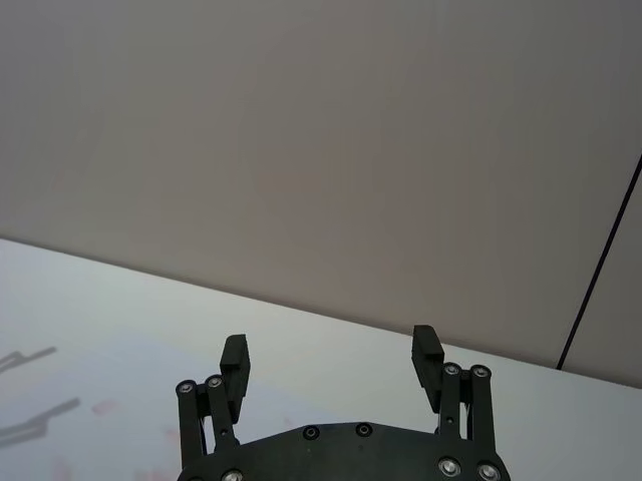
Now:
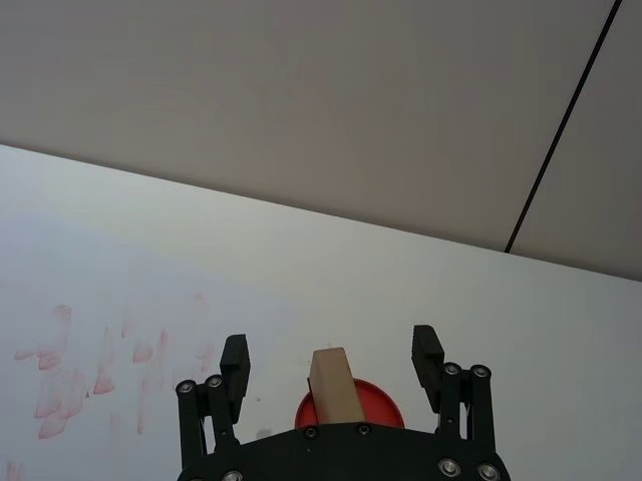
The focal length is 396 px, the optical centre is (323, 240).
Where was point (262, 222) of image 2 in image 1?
[320, 337]
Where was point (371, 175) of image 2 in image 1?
[417, 293]
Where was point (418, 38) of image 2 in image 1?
[458, 183]
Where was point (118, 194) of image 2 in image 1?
[191, 309]
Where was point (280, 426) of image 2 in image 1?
out of view
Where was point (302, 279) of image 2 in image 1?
[362, 396]
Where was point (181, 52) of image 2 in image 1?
[252, 189]
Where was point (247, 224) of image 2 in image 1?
[307, 339]
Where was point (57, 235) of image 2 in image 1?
[144, 351]
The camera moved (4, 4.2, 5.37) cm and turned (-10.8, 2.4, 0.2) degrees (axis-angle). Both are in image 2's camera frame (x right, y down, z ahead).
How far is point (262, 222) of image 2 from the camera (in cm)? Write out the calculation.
Match in image 1: (320, 337)
Lens distortion: small
Without the rotation = (320, 337) rotated by (10.8, -2.4, -0.2) degrees = (304, 261)
Shift in x = 304 - 262 = 42 px
Pixels from centre = 304 - 323 = -19 px
Depth = (focal length · move right - pixels from centre · move ahead) / shift = (396 · 4 - (-19) · 5.37) / 42 = (1584 - (-102.03)) / 42 = 1686.03 / 42 = 40.1 cm
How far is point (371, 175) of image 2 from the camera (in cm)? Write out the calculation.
Match in image 1: (417, 293)
Lens distortion: small
Without the rotation = (417, 293) rotated by (10.8, -2.4, -0.2) degrees = (399, 218)
Shift in y = 218 - 175 = 43 px
Pixels from centre = 218 - 240 = -22 px
Depth = (focal length · move down - pixels from centre · move ahead) / shift = (396 · 4.2 - (-22) · 5.37) / 43 = (1663.2 - (-118.14)) / 43 = 1781.34 / 43 = 41.4 cm
